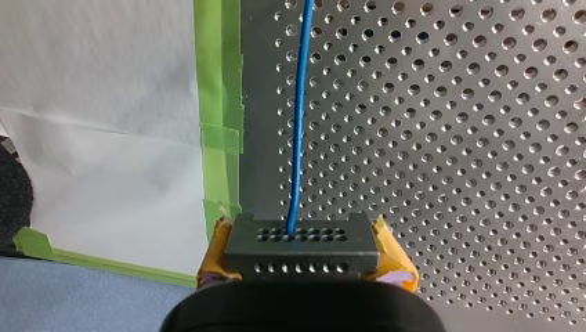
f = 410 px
Q: need distance the spot at pixel (485, 38) to the spot at pixel (134, 105)
Use inches. Roughly is fine. Tell me briefly.
A: I'd say 12 in.
Q: Estimate the camera's range to the spot at pixel (306, 125). Use inches. Roughly is fine. Tell me briefly.
A: That's 15 in.
Q: Find the depth of the spot at pixel (377, 47). Use inches. Roughly is fine. Tell me briefly.
A: Around 13 in.
Q: Looking at this photo, what's the depth of the spot at pixel (134, 105), in inches? Roughly is fine. Tell me briefly.
A: I'd say 16 in.
